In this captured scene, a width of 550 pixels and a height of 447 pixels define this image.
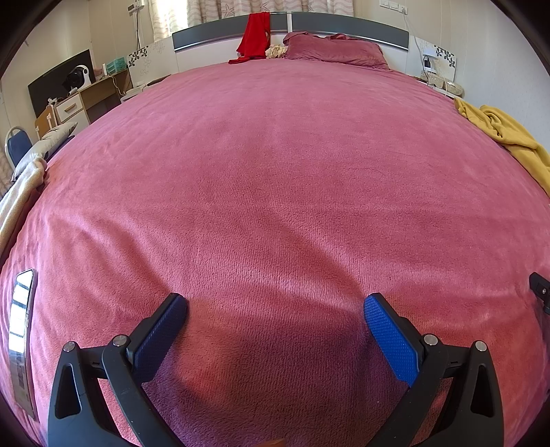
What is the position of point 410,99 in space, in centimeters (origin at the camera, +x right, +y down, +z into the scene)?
(33.1, -32.6, 36.3)

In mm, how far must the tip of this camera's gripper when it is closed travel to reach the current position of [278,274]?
30

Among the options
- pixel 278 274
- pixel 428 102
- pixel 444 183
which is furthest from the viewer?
pixel 428 102

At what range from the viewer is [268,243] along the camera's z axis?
117mm

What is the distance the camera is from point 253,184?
14.9cm

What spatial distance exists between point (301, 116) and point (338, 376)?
258 mm

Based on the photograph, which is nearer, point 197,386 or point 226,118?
point 197,386

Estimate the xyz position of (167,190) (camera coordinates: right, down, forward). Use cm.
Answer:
(-8.5, -3.3, 15.0)

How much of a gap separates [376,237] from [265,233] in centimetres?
6.6

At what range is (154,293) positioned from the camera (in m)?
0.10

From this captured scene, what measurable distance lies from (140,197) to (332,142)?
181 mm

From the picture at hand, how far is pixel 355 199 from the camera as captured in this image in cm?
13.6

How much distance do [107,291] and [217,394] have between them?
0.09 meters

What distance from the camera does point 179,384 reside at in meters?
0.07

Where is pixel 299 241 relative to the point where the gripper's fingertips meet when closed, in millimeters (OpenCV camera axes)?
(13, -30, -14)

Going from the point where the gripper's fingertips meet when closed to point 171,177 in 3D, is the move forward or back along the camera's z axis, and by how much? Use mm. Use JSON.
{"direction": "forward", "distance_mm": 30}

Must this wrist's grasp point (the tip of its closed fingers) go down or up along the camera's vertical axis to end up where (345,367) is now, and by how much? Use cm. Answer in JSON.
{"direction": "down", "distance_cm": 2.4}

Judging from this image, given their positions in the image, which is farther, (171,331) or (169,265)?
(169,265)

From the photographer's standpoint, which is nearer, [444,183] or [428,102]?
[444,183]

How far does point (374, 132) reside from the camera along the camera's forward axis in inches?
8.09

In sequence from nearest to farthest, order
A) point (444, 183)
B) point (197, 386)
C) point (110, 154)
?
point (197, 386)
point (444, 183)
point (110, 154)

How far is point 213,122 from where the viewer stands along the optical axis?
0.23m

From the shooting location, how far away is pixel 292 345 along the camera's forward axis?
0.272 feet

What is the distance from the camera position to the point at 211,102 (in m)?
0.30

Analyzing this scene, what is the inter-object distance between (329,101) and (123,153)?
30.5 cm

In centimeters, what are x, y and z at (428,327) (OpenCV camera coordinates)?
(7.8, 4.8, 7.9)

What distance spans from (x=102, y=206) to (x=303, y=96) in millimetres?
325
